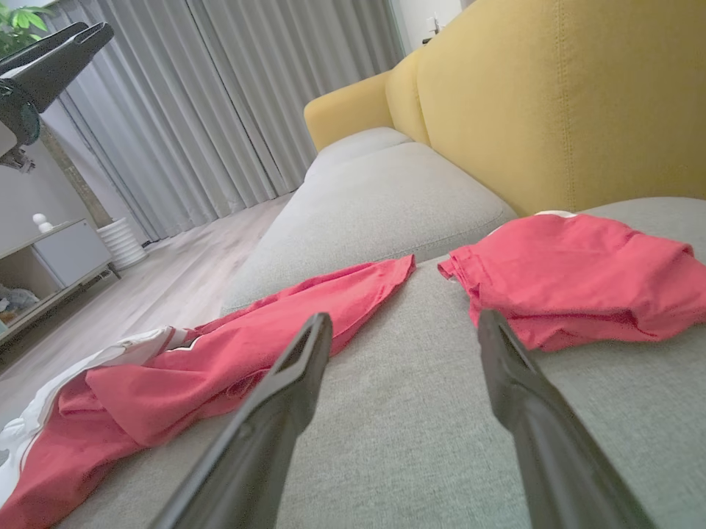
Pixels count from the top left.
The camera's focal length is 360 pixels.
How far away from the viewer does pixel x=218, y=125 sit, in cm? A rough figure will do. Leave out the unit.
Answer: 349
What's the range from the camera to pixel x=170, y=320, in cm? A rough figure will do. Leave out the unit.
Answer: 168
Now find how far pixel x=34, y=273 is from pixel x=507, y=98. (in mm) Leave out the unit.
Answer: 2822
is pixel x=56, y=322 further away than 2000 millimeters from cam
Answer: yes
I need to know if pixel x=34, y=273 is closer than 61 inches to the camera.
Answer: no
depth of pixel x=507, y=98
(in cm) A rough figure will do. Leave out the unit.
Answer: 60
